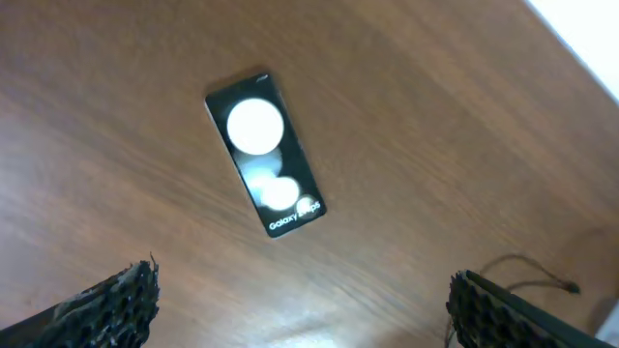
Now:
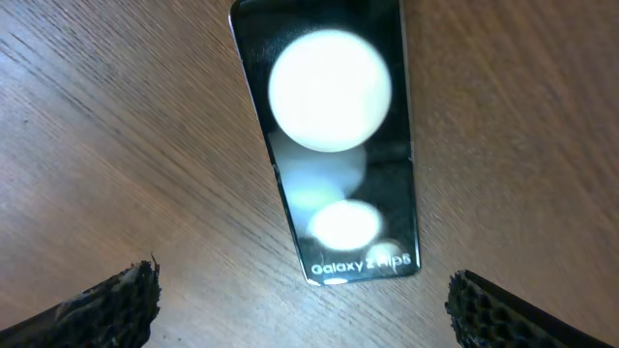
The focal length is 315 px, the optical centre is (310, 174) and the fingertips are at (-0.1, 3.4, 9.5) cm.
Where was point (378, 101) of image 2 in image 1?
[279, 124]
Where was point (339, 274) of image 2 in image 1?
[285, 225]
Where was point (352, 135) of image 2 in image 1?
[271, 143]
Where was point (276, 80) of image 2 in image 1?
[229, 126]
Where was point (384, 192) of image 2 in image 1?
[294, 169]
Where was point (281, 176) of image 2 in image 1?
[242, 173]
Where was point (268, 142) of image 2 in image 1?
[232, 157]
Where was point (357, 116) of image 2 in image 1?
[271, 133]
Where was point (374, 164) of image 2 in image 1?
[285, 154]
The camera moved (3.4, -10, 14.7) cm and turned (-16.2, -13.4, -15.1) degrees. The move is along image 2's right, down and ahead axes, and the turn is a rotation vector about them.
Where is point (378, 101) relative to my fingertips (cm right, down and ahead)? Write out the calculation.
Same point in image 1: (279, 124)
Lens distortion: small
Without the rotation = (279, 124) rotated by (16.2, 13.4, 15.1) degrees = (382, 28)
Disparity in y = 28 − 101 = -73 px
Pixels from centre = 28 − 174 = -146 px
Depth = (focal length × move down − pixels from centre × move ahead) / disparity = (315 × (-10) − (-146) × 14.7) / (-73) = (-3150 − (-2146.2)) / (-73) = -1003.8 / (-73) = 13.8 cm
Right of the camera = (x − centre x) × depth / focal length = (378 − 310) × 13.8 / 315 = 3.0 cm
Down from the camera = (y − centre y) × depth / focal length = (101 − 174) × 13.8 / 315 = -3.2 cm
From the fingertips = (right, down, depth) − fingertips = (3.0, -3.2, 13.8) − (-0.1, 3.4, 9.5) = (3.1, -6.6, 4.3) cm
If I closed now, would that point be between the fingertips? no
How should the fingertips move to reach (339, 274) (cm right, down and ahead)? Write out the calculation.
Same point in image 1: (285, 225)
Lens distortion: small
Without the rotation = (285, 225) rotated by (16.2, 13.4, 15.1) degrees = (358, 137)
Disparity in y = 137 − 274 = -137 px
Pixels from centre = 137 − 174 = -37 px
Depth = (focal length × move down − pixels from centre × move ahead) / disparity = (315 × (-10) − (-37) × 14.7) / (-137) = (-3150 − (-543.9)) / (-137) = -2606.1 / (-137) = 19.0 cm
Right of the camera = (x − centre x) × depth / focal length = (339 − 310) × 19.0 / 315 = 1.7 cm
Down from the camera = (y − centre y) × depth / focal length = (274 − 174) × 19.0 / 315 = 6.0 cm
From the fingertips = (right, down, depth) − fingertips = (1.7, 6.0, 19.0) − (-0.1, 3.4, 9.5) = (1.8, 2.6, 9.5) cm
If I closed now, would that point be between the fingertips? no
